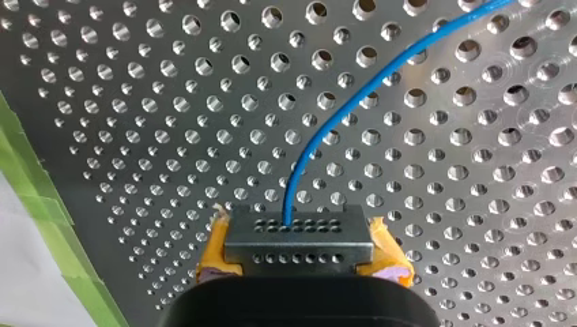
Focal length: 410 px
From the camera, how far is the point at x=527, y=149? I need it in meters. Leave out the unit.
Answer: 0.184
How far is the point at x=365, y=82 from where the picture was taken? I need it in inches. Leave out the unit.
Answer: 7.3
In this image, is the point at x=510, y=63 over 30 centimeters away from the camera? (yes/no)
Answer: no
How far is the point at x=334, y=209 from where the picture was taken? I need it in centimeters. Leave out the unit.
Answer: 23.6
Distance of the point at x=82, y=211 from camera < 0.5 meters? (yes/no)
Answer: yes
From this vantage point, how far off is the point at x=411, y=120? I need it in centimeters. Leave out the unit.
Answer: 19.0
